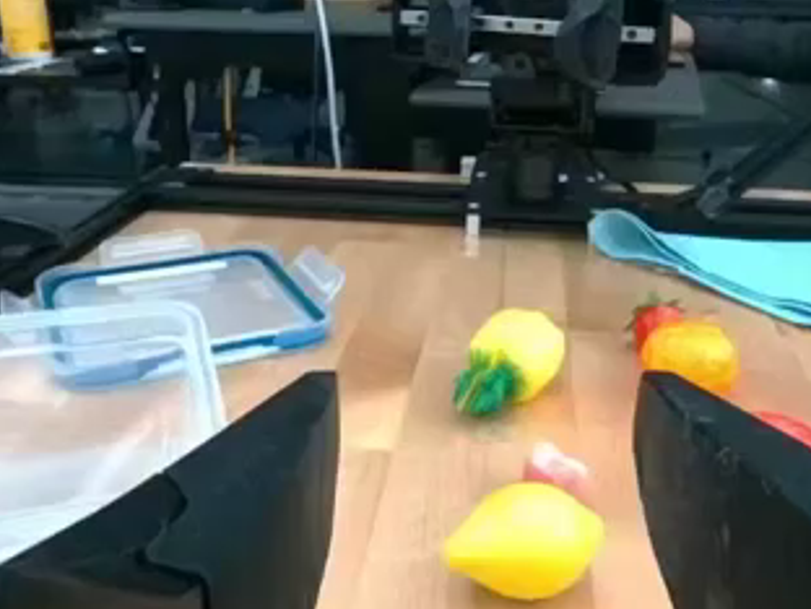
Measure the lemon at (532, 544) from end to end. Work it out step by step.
Actual size ≈ 4.7 cm
Endpoints: (473, 510), (583, 573)
Size in the image = sqrt((583 - 473)^2 + (573 - 510)^2) = 127 px
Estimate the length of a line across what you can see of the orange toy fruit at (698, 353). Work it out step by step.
Actual size ≈ 5.2 cm
Endpoints: (648, 336), (740, 367)
Size in the image = sqrt((740 - 648)^2 + (367 - 336)^2) = 97 px
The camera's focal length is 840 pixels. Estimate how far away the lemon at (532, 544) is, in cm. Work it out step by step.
Depth = focal length * actual size / size in the image = 840 * 4.7 / 127 = 31.1 cm
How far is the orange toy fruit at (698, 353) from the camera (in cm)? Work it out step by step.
Depth = focal length * actual size / size in the image = 840 * 5.2 / 97 = 45.0 cm
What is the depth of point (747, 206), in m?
0.756
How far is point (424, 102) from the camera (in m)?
1.065
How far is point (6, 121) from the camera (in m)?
3.663
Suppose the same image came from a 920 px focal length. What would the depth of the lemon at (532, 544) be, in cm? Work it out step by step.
Depth = focal length * actual size / size in the image = 920 * 4.7 / 127 = 34.0 cm
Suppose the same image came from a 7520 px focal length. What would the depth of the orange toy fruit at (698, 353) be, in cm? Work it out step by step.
Depth = focal length * actual size / size in the image = 7520 * 5.2 / 97 = 403.1 cm
